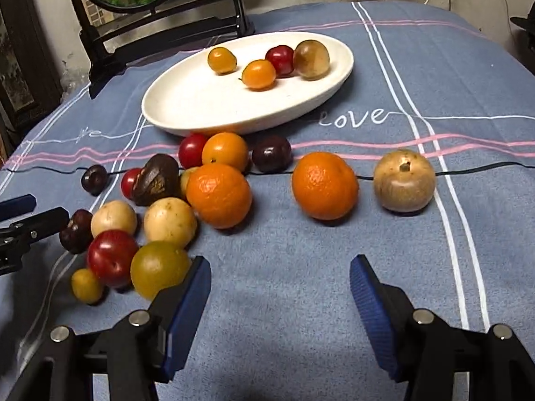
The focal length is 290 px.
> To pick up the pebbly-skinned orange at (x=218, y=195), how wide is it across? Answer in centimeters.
3.9 cm
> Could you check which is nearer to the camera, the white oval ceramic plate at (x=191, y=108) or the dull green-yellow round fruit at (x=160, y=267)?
the dull green-yellow round fruit
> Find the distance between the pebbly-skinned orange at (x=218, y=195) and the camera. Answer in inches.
6.8 in
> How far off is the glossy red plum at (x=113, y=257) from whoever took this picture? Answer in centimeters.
16.0 cm
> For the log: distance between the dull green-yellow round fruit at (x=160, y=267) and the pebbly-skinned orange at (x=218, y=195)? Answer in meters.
0.056 m
